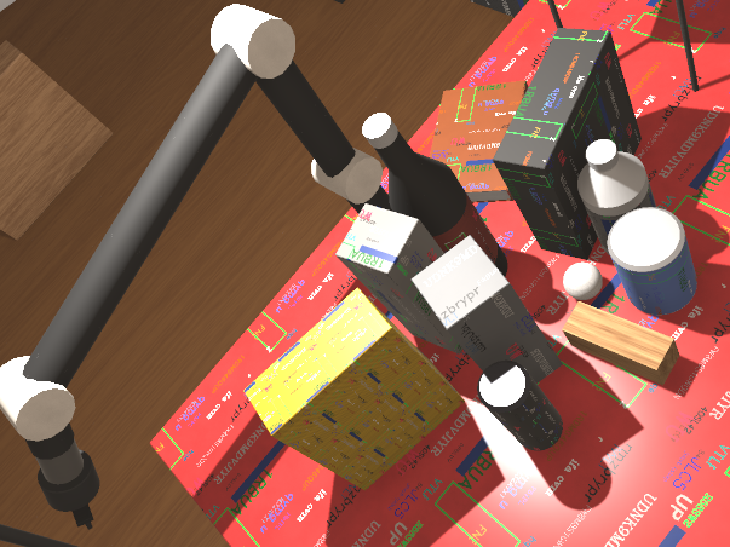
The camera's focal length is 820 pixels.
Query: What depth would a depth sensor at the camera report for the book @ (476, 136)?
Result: About 42.8 inches from the camera.
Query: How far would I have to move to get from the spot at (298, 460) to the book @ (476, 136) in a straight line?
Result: About 18.8 inches, straight-line.
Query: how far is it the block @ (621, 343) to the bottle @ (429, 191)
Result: Approximately 10.0 inches.
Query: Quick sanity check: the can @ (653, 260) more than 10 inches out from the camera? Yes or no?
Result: yes
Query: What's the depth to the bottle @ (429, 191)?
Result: Maybe 33.0 inches.
